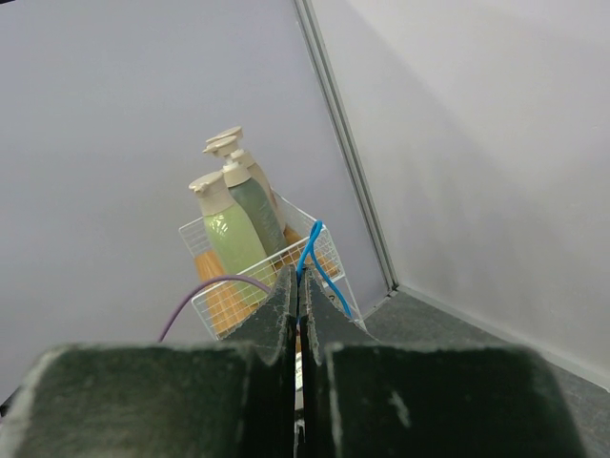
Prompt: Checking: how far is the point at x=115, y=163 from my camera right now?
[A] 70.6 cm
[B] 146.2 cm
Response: [A] 70.6 cm

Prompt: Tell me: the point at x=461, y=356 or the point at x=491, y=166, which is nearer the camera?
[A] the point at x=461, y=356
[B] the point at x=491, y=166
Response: [A] the point at x=461, y=356

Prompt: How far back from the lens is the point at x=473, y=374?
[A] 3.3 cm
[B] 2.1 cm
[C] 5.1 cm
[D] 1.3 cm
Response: [A] 3.3 cm

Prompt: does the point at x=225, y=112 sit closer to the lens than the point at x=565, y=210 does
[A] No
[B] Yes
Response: [A] No

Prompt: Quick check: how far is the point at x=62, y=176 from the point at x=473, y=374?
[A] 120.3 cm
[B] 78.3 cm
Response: [B] 78.3 cm

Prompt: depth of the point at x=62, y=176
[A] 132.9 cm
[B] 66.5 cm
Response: [B] 66.5 cm

